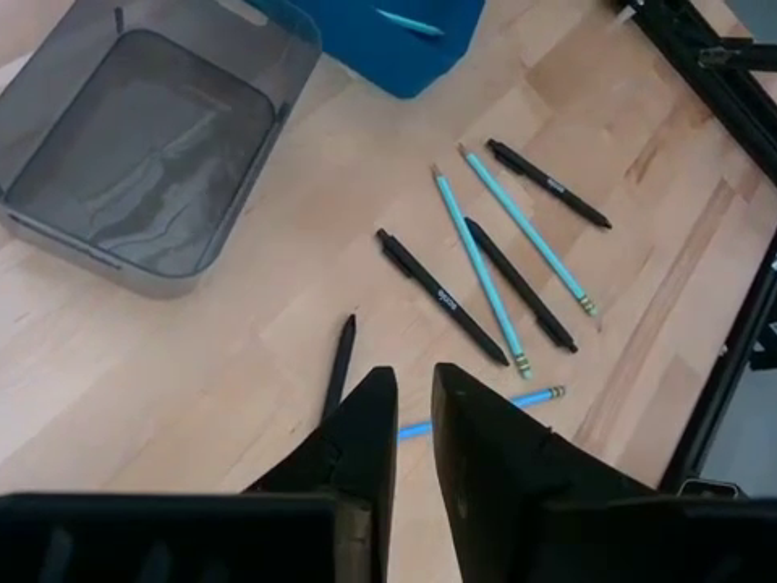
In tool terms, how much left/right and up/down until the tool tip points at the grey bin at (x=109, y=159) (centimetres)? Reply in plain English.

Along its own axes, the gripper should go toward the grey bin by 17.2 cm to the left and 2.3 cm up.

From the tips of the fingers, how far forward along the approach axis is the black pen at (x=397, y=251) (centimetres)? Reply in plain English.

The black pen at (x=397, y=251) lies ahead of the gripper tips, along the gripper axis, by 28.8 cm.

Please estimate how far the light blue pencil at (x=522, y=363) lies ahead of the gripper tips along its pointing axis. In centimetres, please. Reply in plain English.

The forward offset of the light blue pencil at (x=522, y=363) from the gripper's fingertips along the approach axis is 27.7 cm.

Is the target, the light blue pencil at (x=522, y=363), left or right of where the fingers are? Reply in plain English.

The light blue pencil at (x=522, y=363) lies to the gripper's right.

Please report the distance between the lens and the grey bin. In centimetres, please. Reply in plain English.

From where the picture was taken, the grey bin is about 34.3 cm away.

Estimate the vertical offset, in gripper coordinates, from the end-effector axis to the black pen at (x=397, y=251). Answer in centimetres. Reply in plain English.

The up/down move of the end effector in its own frame that lines it up with the black pen at (x=397, y=251) is 4.9 cm down.

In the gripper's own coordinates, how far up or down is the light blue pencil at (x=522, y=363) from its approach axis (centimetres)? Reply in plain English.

The up/down offset of the light blue pencil at (x=522, y=363) from the tool axis, in gripper coordinates, is 13.7 cm down.

